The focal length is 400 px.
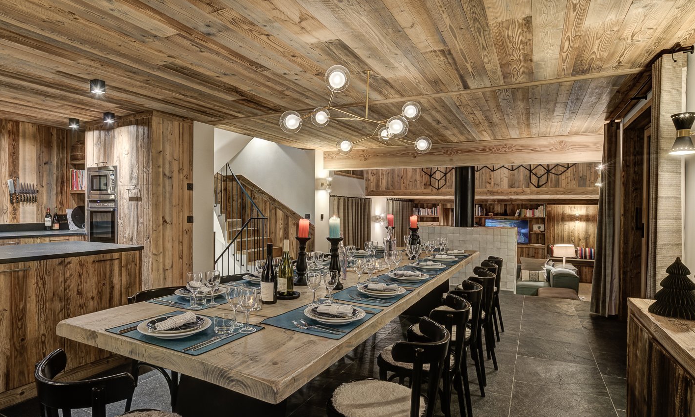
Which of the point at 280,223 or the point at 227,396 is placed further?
the point at 280,223

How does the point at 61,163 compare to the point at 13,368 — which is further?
the point at 61,163

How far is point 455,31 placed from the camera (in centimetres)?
262

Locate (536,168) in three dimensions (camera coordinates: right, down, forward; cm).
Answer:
(419, -90, 934)

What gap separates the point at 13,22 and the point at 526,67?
3.62 m

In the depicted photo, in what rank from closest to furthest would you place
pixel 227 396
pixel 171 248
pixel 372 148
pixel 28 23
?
1. pixel 227 396
2. pixel 28 23
3. pixel 171 248
4. pixel 372 148

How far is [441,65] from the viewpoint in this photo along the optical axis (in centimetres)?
324

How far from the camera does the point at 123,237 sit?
4.79m

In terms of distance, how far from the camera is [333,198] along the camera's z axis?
9.92 metres

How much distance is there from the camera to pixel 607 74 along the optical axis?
139 inches

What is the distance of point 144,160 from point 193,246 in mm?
1231

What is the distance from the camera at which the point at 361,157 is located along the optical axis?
25.0ft

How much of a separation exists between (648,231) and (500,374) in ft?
6.75

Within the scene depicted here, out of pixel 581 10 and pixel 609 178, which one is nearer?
pixel 581 10

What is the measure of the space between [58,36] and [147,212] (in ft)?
7.81

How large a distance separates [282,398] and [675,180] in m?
3.10

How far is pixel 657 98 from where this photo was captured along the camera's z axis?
10.1 ft

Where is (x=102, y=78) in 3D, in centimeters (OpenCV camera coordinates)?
(-216, -115, 343)

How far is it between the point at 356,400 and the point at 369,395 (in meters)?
0.07

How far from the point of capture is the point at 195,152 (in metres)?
5.11

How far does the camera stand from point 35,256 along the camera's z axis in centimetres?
258

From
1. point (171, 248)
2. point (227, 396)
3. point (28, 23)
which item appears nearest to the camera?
point (227, 396)

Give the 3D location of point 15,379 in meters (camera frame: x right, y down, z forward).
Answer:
(-2.17, 1.12, 2.47)
